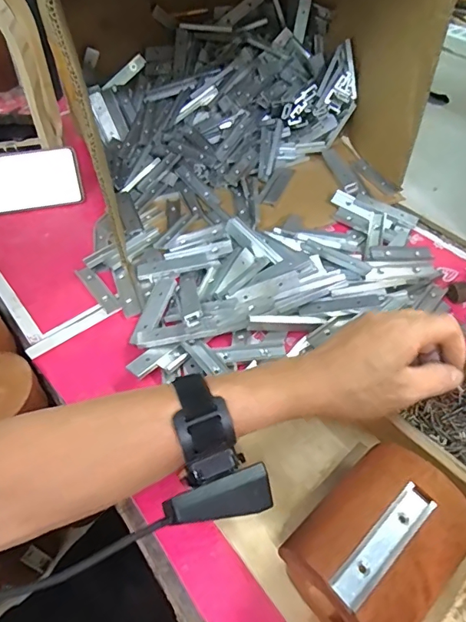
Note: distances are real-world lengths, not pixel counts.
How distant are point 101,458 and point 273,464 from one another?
6.17 inches

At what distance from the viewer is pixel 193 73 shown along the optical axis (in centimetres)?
69.1

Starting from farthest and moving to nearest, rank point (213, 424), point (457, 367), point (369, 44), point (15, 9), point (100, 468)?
point (369, 44)
point (15, 9)
point (457, 367)
point (213, 424)
point (100, 468)

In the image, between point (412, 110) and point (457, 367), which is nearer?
point (457, 367)

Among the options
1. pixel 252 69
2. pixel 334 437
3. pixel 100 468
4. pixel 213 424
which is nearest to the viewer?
pixel 100 468

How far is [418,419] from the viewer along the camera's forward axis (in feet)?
1.357

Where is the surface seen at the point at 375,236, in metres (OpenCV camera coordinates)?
(0.168, -0.090, 0.543)

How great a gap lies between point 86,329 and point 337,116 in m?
0.451

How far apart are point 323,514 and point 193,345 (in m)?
0.197

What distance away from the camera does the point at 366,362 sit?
1.033 feet

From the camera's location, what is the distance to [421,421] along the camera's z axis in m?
0.413

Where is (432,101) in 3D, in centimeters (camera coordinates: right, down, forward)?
(33.4, -35.2, 75.3)

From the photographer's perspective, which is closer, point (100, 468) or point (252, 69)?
point (100, 468)

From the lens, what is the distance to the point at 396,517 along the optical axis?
292 mm

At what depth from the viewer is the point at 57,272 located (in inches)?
20.85

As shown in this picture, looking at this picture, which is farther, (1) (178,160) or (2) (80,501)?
(1) (178,160)

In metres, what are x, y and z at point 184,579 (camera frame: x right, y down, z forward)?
(-0.035, 0.188, 0.345)

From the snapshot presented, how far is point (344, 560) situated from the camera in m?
0.277

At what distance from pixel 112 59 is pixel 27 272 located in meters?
0.358

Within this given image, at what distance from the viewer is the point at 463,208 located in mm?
615

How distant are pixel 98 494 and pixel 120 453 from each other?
30 millimetres

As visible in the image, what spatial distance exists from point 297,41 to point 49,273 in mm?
494

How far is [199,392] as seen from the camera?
308mm
